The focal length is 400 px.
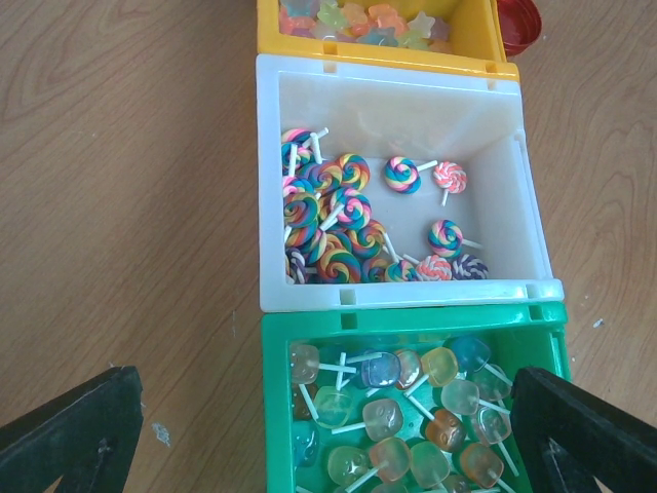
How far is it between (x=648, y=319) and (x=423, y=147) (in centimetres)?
21.3

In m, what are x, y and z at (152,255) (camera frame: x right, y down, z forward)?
(-0.098, 0.004, 0.229)

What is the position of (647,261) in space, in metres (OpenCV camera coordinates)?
(0.250, 0.010, 0.307)

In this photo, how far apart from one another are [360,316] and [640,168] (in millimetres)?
314

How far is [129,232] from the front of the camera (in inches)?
9.02

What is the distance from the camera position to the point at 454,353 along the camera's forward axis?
0.243 m

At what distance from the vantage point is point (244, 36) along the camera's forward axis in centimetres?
28.0

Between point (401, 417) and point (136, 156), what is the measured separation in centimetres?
21.9

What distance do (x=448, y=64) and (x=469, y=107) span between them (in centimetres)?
2.9

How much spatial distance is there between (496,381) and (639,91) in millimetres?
305

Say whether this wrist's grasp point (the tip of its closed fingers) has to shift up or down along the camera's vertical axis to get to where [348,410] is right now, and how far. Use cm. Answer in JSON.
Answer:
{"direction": "down", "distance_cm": 5.2}

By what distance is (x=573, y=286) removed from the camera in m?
0.286

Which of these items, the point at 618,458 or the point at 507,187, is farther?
the point at 507,187

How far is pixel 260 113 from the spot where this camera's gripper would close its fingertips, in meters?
0.131

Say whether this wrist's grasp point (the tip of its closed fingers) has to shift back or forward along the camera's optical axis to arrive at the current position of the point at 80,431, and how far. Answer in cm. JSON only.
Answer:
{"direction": "back", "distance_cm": 2.3}

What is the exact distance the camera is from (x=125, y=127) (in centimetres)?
24.4

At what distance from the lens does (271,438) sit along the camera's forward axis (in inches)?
5.75

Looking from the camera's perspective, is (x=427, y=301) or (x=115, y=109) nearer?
(x=427, y=301)

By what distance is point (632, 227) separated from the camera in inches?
12.33

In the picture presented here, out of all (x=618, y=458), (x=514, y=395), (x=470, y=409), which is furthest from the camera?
(x=470, y=409)

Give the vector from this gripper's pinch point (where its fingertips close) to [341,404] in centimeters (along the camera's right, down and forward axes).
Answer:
(0.8, 4.8, 11.7)

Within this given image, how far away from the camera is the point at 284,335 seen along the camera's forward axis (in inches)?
6.14

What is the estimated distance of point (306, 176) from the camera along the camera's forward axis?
239mm

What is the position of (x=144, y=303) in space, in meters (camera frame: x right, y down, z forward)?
(-0.100, 0.030, 0.221)

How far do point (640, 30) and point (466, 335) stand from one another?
361 mm

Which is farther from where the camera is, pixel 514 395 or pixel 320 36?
pixel 320 36

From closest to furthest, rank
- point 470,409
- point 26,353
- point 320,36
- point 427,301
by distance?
1. point 427,301
2. point 26,353
3. point 470,409
4. point 320,36
